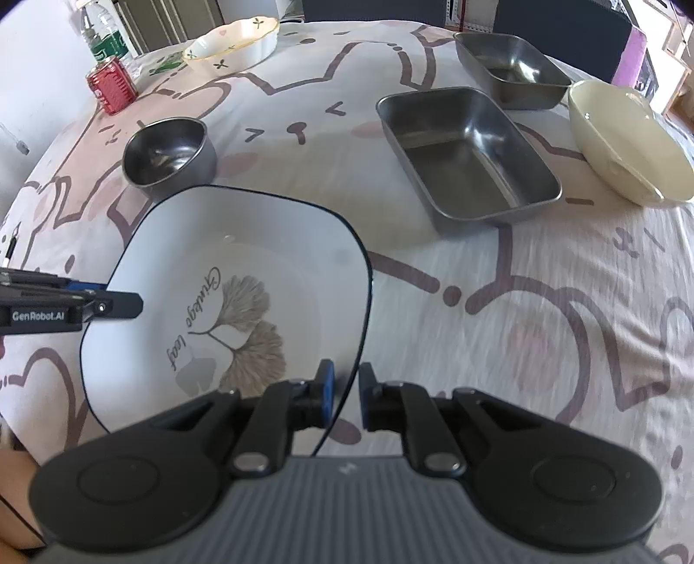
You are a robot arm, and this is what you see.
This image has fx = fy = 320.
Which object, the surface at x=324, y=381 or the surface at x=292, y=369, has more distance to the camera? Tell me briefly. The surface at x=292, y=369 is deeper.
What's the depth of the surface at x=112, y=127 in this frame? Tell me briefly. Around 34.8 centimeters.
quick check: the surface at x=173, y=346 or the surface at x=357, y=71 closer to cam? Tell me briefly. Should be the surface at x=173, y=346.
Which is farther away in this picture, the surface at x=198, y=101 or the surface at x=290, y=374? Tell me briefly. I think the surface at x=198, y=101.
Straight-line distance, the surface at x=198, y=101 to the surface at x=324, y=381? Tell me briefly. It comes to 40.8 centimeters.
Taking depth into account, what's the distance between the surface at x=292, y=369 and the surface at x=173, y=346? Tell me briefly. Close to 9.3 centimeters.
